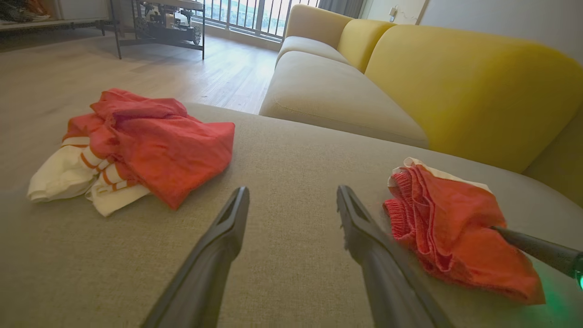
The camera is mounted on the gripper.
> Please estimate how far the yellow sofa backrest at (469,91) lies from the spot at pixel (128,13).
313.8 centimeters
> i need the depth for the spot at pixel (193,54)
221.6 centimeters
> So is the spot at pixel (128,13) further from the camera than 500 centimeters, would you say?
No
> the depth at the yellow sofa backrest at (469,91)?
67.5 centimeters
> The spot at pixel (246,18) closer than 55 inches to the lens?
No
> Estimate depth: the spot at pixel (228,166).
29.7 centimeters
